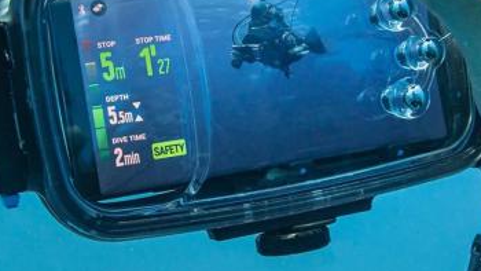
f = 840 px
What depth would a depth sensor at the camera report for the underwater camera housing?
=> 32.9 centimetres
